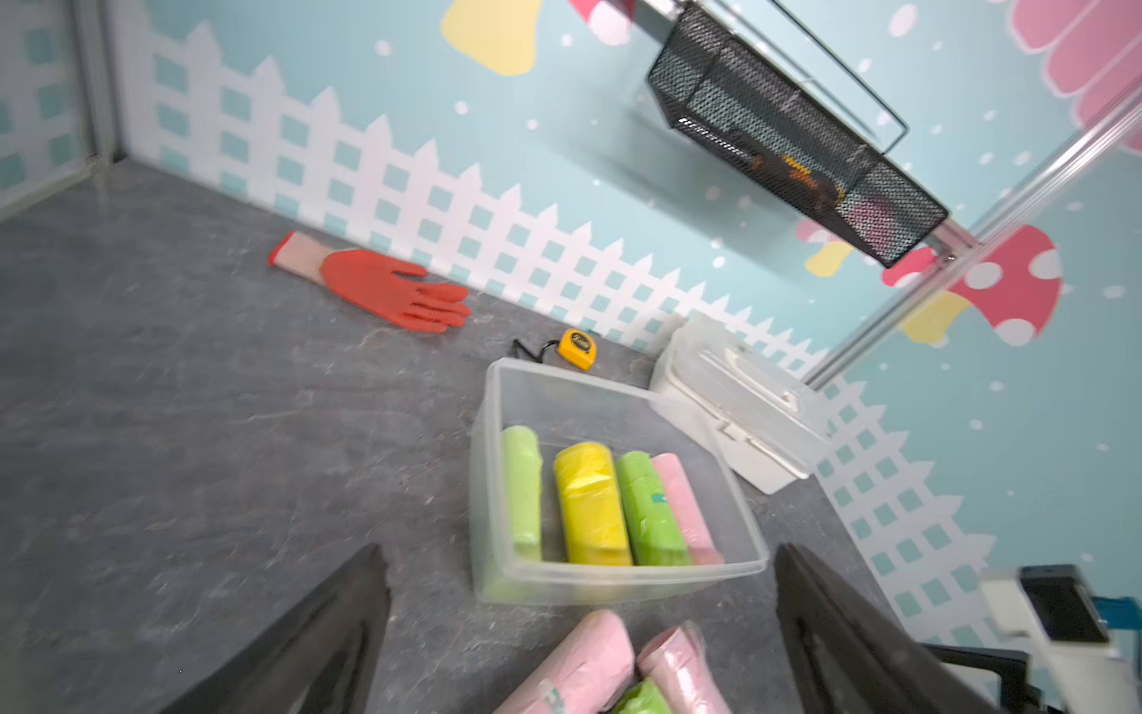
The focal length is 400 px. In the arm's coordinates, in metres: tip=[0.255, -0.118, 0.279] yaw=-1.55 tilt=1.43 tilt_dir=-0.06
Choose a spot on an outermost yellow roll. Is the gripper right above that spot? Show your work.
Outermost yellow roll: at (592, 524)
Spot straight below the gripper: below the image
Gap right in the image ≈ 0.133 m
Gap up in the image ≈ 0.163 m
Image right, in the arm's axes = (cos(yaw), sin(yaw)) = (cos(-1.55), sin(-1.55)) = (0.021, -1.000)
Image up, in the arm's axes = (-sin(yaw), cos(yaw)) = (1.000, 0.021)
Move = gap right × image right + gap up × image up = 0.133 × (0.021, -1.000) + 0.163 × (1.000, 0.021) = (0.166, -0.130) m
Goal = tip + move = (0.255, -0.118) + (0.166, -0.130) = (0.421, -0.248) m
Length of the move = √(0.166² + (-0.130)²) = 0.211 m
Lined up (within 0.02 m)? 0.211 ≥ 0.02, so no
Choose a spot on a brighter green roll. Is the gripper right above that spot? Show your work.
Brighter green roll: at (652, 526)
Spot straight below the gripper: below the image
Gap right in the image ≈ 0.212 m
Gap up in the image ≈ 0.189 m
Image right, in the arm's axes = (cos(yaw), sin(yaw)) = (cos(-1.55), sin(-1.55)) = (0.021, -1.000)
Image up, in the arm's axes = (-sin(yaw), cos(yaw)) = (1.000, 0.021)
Move = gap right × image right + gap up × image up = 0.212 × (0.021, -1.000) + 0.189 × (1.000, 0.021) = (0.193, -0.208) m
Goal = tip + move = (0.255, -0.118) + (0.193, -0.208) = (0.448, -0.326) m
Length of the move = √(0.193² + (-0.208)²) = 0.284 m
Lined up (within 0.02 m)? 0.284 ≥ 0.02, so no
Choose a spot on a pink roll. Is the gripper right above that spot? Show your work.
Pink roll: at (584, 673)
Spot straight below the gripper: below the image
Gap right in the image ≈ 0.126 m
Gap up in the image ≈ 0.056 m
Image right, in the arm's axes = (cos(yaw), sin(yaw)) = (cos(-1.55), sin(-1.55)) = (0.021, -1.000)
Image up, in the arm's axes = (-sin(yaw), cos(yaw)) = (1.000, 0.021)
Move = gap right × image right + gap up × image up = 0.126 × (0.021, -1.000) + 0.056 × (1.000, 0.021) = (0.059, -0.125) m
Goal = tip + move = (0.255, -0.118) + (0.059, -0.125) = (0.314, -0.243) m
Length of the move = √(0.059² + (-0.125)²) = 0.138 m
Lined up (within 0.02 m)? 0.138 ≥ 0.02, so no
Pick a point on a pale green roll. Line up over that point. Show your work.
Pale green roll: at (521, 442)
Spot straight below the gripper: below the image
Gap right in the image ≈ 0.053 m
Gap up in the image ≈ 0.223 m
Image right, in the arm's axes = (cos(yaw), sin(yaw)) = (cos(-1.55), sin(-1.55)) = (0.021, -1.000)
Image up, in the arm's axes = (-sin(yaw), cos(yaw)) = (1.000, 0.021)
Move = gap right × image right + gap up × image up = 0.053 × (0.021, -1.000) + 0.223 × (1.000, 0.021) = (0.224, -0.048) m
Goal = tip + move = (0.255, -0.118) + (0.224, -0.048) = (0.479, -0.166) m
Length of the move = √(0.224² + (-0.048)²) = 0.229 m
Lined up before the move (within 0.02 m)? 0.229 ≥ 0.02, so no
